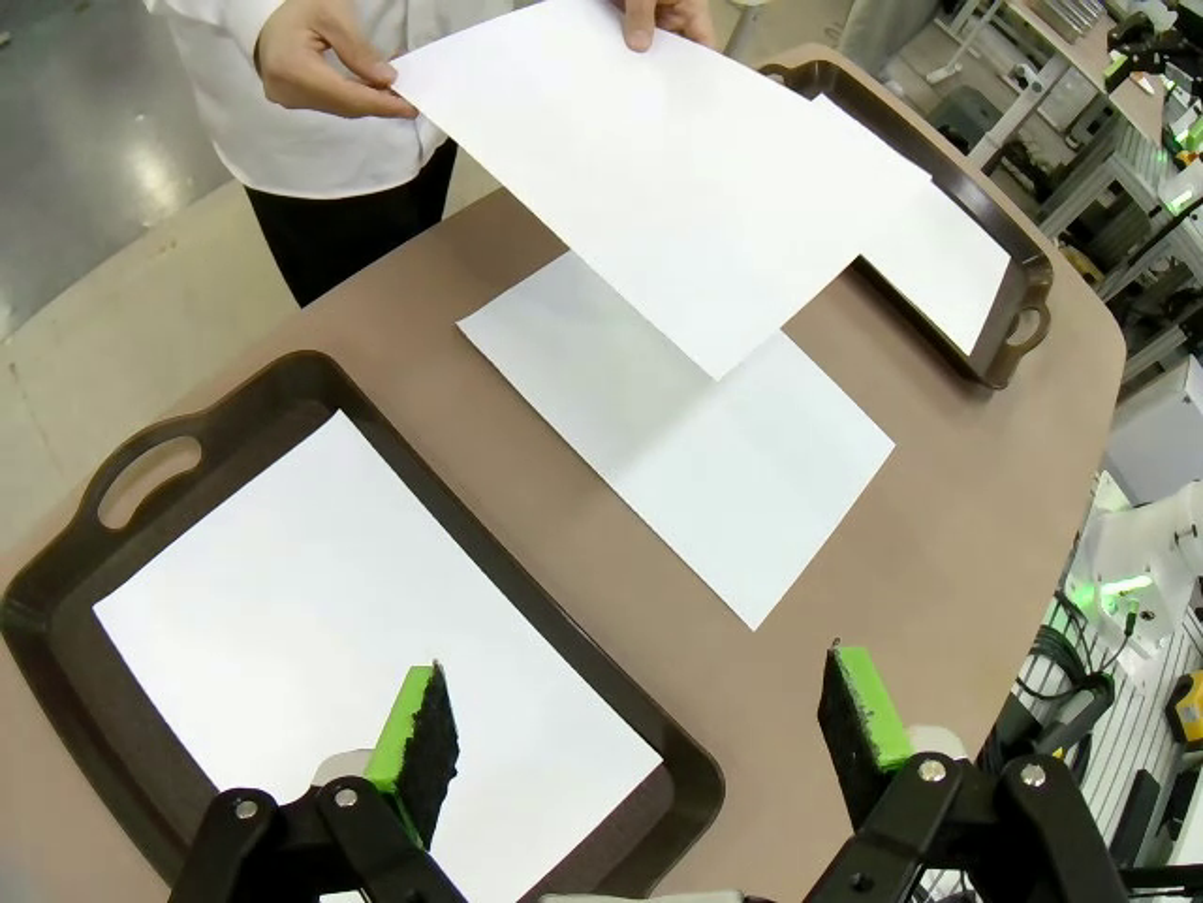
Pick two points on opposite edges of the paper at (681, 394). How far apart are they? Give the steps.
True size ≈ 29.4 cm
Edges: (551, 264), (826, 539)
Apparent size = √((826 - 551)² + (539 - 264)²) = 389 px
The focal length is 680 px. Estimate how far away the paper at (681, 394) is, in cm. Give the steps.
Depth = focal length × true size / apparent size = 680 × 29.4 / 389 = 51.4 cm
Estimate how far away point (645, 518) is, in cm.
45.0
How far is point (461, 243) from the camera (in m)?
0.499
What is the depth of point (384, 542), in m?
0.396
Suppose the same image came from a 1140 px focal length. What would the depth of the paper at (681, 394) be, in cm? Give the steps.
Depth = focal length × true size / apparent size = 1140 × 29.4 / 389 = 86.2 cm
